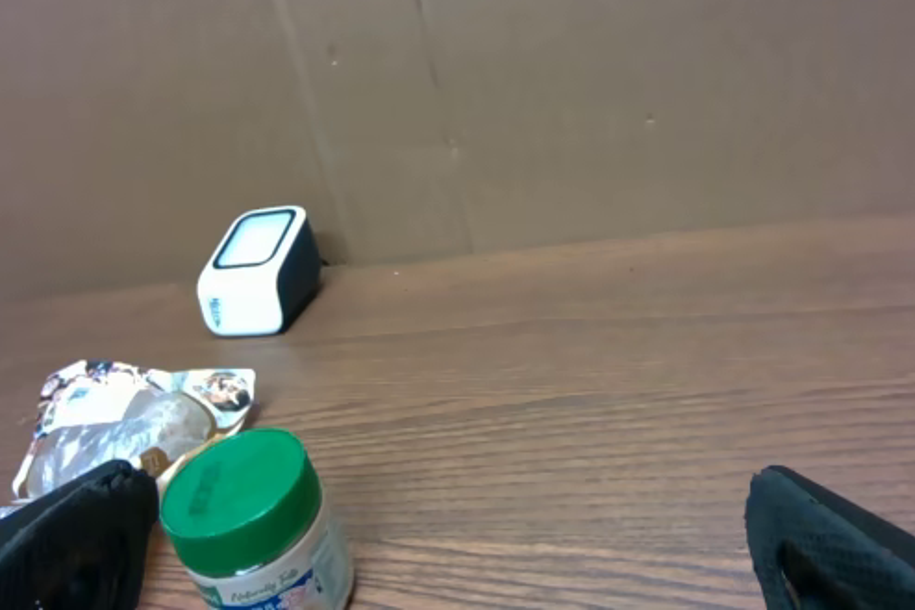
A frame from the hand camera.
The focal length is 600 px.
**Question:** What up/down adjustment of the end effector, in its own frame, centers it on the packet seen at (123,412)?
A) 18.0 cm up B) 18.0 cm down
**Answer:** B

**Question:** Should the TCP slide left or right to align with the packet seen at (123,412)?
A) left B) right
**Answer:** A

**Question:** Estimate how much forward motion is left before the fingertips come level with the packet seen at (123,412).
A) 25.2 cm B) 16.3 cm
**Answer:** A

